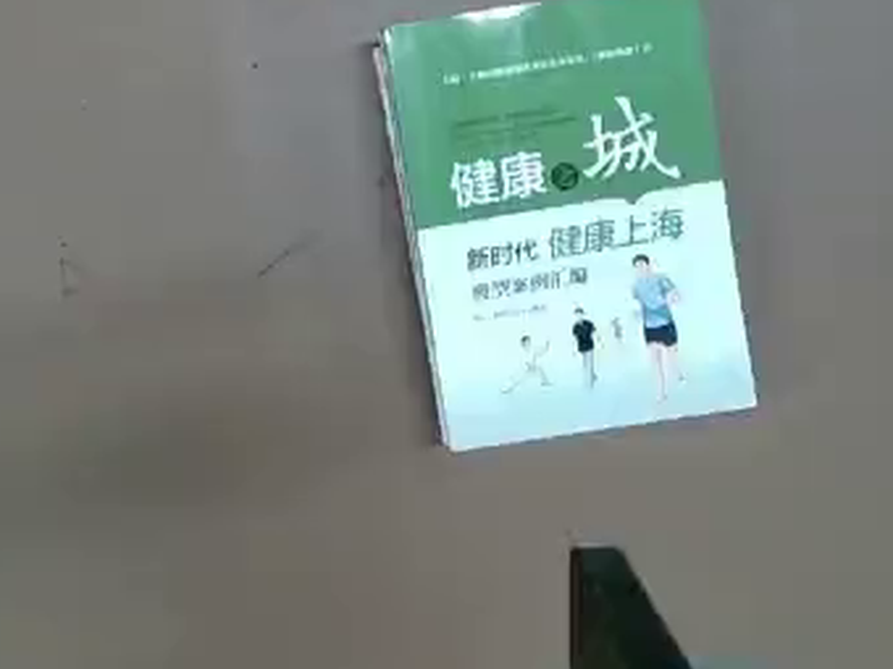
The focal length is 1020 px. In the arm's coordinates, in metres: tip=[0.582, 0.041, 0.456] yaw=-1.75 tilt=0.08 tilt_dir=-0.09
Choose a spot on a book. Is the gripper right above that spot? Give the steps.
Book: at (555, 153)
Where the gripper would land: (328, 261)
Gap right in the picture ≈ 0.126 m
Gap up in the picture ≈ 0.062 m
Picture right, in the arm's axes = (cos(yaw), sin(yaw)) = (cos(-1.75), sin(-1.75)) = (-0.178, -0.984)
Picture up, in the arm's axes = (-sin(yaw), cos(yaw)) = (0.984, -0.178)
Move = gap right × picture right + gap up × picture up = 0.126 × (-0.178, -0.984) + 0.062 × (0.984, -0.178) = (0.039, -0.135) m
Target = tip + move = (0.582, 0.041) + (0.039, -0.135) = (0.621, -0.094) m
Distance to move = √(0.039² + (-0.135)²) = 0.141 m
Lined up (within 0.02 m)? 0.141 ≥ 0.02, so no
